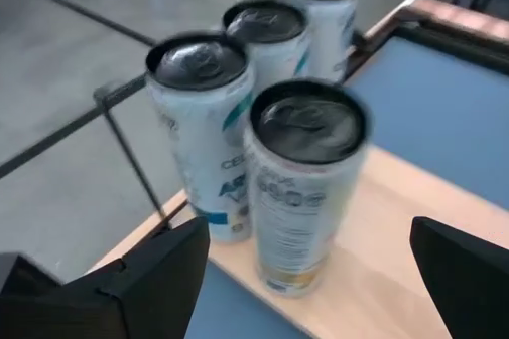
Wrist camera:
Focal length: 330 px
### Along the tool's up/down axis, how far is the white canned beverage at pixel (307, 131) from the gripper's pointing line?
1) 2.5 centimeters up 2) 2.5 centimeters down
1

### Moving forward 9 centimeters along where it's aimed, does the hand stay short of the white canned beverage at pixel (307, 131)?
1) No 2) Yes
1

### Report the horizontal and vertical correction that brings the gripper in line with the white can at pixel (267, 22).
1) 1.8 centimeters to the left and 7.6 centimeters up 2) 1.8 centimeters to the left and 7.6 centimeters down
1

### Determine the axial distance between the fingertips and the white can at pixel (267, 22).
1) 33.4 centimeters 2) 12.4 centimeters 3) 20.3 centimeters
2

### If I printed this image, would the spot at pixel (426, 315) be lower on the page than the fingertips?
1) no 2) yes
2

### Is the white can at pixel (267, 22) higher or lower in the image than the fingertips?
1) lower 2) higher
2

